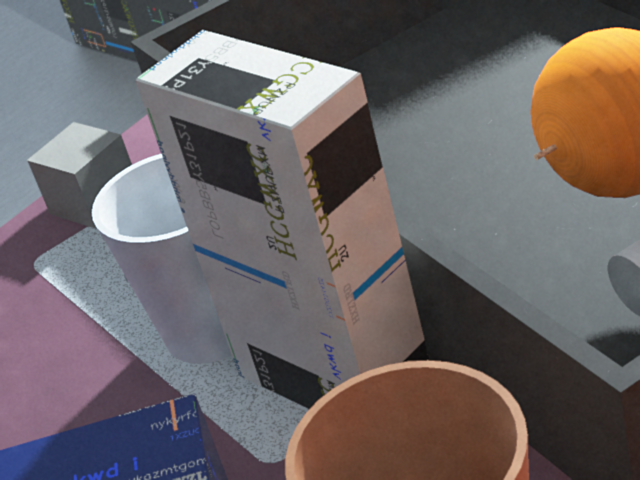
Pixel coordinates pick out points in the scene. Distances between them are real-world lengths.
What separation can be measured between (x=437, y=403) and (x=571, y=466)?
0.335ft

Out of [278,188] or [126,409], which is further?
[126,409]

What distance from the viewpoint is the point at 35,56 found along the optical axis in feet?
7.57

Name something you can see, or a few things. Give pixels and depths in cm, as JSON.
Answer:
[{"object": "box", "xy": [285, 212], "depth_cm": 54.7}]

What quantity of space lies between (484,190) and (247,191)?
7.90 inches

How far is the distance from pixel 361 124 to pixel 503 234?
175 mm

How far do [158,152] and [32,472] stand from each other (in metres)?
0.32

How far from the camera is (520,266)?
673 mm

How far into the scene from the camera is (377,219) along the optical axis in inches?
22.15

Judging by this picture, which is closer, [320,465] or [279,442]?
[320,465]

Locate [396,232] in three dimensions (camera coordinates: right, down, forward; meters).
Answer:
(0.030, -0.003, 0.574)

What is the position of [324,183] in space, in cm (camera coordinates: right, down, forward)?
(0.2, -2.1, 53.3)

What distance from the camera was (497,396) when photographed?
0.46 metres

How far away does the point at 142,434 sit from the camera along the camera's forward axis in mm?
538

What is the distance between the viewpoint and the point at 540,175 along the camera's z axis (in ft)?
2.37

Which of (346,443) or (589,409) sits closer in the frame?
(346,443)

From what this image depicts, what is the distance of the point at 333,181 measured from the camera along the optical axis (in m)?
0.54

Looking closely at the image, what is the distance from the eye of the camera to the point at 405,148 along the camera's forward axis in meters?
0.77
